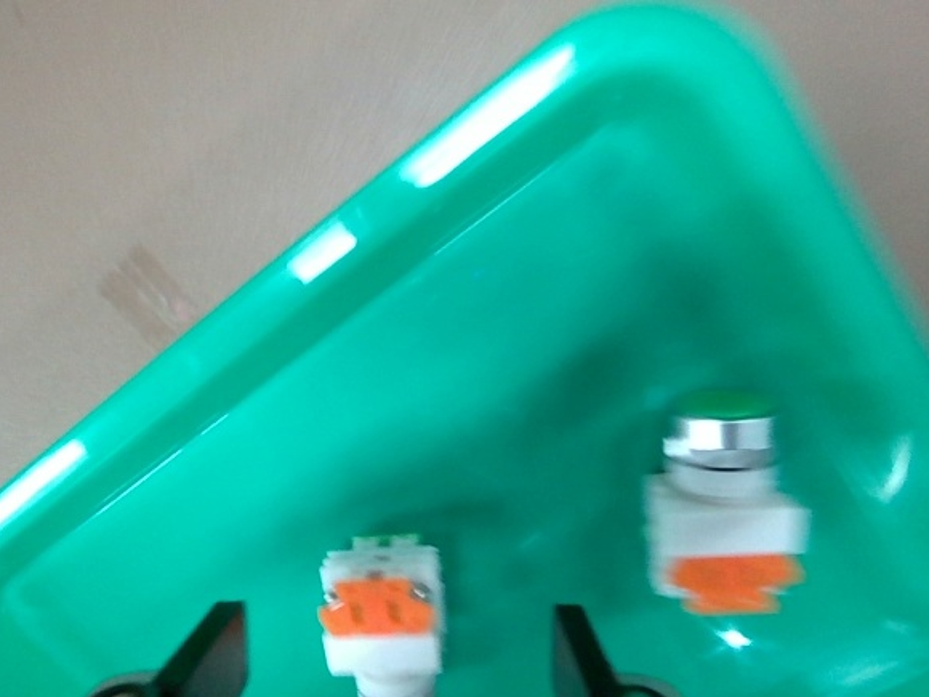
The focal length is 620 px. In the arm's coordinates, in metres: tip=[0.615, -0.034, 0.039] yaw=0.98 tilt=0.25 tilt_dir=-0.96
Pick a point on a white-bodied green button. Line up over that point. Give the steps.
White-bodied green button: at (383, 616)
Spot straight below the gripper: (414, 561)
Error right in the picture ≈ -0.008 m
Error up in the picture ≈ -0.013 m
Picture right, in the arm's axes = (cos(yaw), sin(yaw)) = (cos(0.98), sin(0.98)) = (0.557, 0.830)
Picture up, in the arm's axes = (-sin(yaw), cos(yaw)) = (-0.830, 0.557)
Move = error right * picture right + error up * picture up = -0.008 * (0.557, 0.830) + (-0.013) * (-0.830, 0.557) = (0.006, -0.014) m
Goal = tip + move = (0.615, -0.034) + (0.006, -0.014) = (0.621, -0.048) m
Distance to move = sqrt(0.006^2 + (-0.014)^2) = 0.015 m
Lined up already (within 0.02 m)? 0.015 < 0.02, so yes
